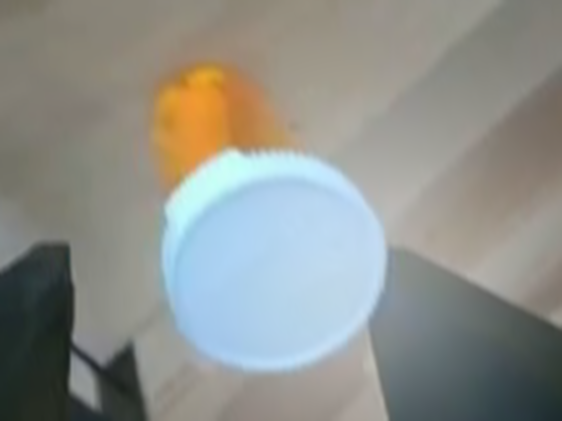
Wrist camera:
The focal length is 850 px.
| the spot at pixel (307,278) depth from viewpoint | 4 in |
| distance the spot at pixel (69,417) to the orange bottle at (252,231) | 2 in |
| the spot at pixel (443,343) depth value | 3 in |
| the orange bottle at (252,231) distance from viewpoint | 4 in |
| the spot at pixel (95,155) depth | 6 in |
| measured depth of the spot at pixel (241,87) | 6 in |
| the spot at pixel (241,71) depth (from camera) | 6 in |
